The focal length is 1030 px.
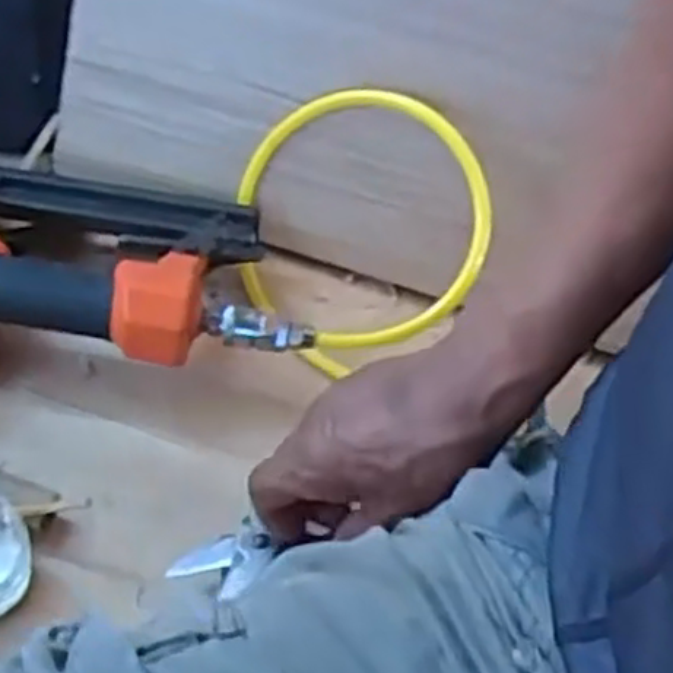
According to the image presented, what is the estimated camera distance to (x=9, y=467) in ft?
1.709

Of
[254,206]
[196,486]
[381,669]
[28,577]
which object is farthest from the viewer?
[254,206]

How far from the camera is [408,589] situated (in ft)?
1.194

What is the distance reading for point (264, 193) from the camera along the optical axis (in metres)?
0.637

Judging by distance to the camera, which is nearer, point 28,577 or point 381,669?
point 381,669

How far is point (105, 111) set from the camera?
652 millimetres

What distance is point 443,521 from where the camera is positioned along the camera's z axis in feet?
1.356

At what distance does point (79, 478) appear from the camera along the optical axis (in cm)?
52.7

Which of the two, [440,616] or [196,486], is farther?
[196,486]

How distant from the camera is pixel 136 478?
0.532m

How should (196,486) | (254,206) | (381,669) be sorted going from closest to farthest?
(381,669) < (196,486) < (254,206)

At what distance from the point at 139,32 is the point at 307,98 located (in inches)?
4.59

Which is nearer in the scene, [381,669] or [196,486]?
[381,669]

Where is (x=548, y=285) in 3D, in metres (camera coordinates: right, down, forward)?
(0.080, -0.019, 0.406)

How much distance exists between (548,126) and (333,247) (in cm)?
14.2

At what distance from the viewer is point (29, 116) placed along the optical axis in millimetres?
663

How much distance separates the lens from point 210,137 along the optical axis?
2.096ft

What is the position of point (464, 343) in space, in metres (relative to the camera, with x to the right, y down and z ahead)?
(0.052, 0.004, 0.433)

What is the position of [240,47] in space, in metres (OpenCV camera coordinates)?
(-0.059, -0.171, 0.621)

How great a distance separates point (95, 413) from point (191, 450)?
0.061 meters

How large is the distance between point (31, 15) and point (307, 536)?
38.3cm

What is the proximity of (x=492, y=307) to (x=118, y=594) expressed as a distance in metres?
0.227

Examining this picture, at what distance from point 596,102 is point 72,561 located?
37.3 centimetres
